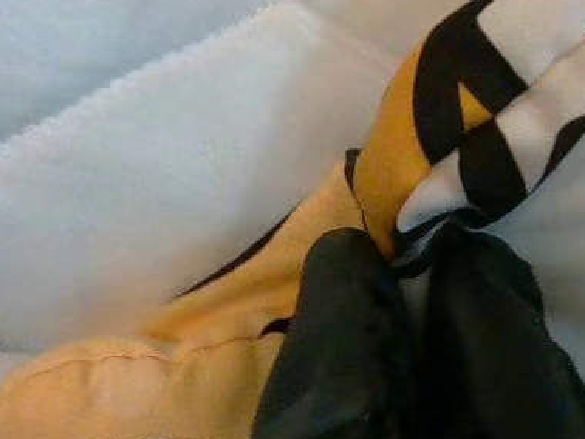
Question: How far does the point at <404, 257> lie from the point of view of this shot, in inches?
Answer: Around 3 inches.

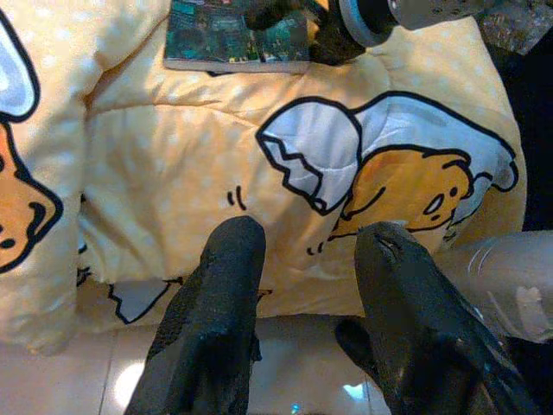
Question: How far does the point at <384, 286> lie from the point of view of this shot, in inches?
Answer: Around 3 inches.

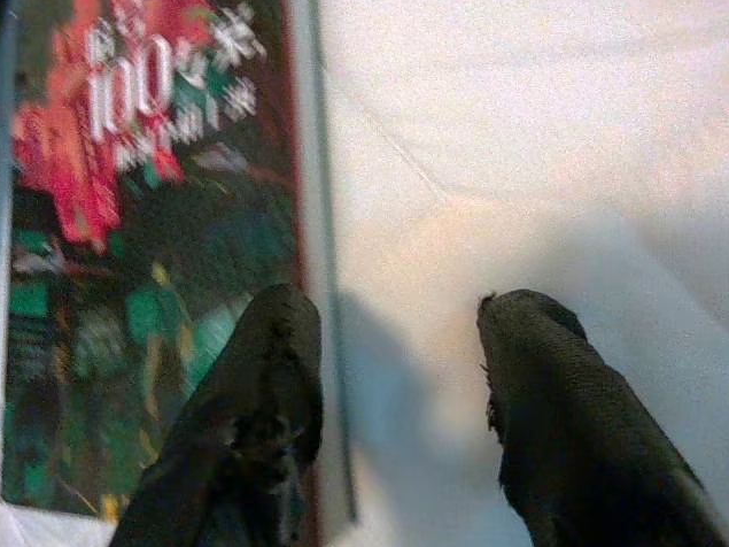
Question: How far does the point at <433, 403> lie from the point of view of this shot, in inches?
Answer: Around 4 inches.

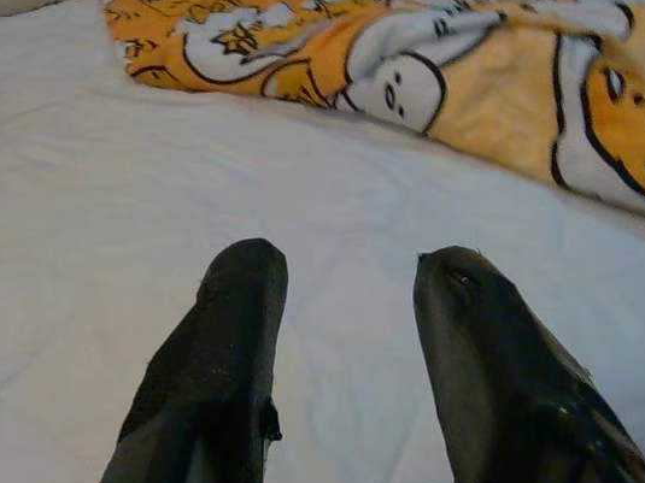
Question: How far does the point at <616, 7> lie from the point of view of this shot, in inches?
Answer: Around 20 inches.

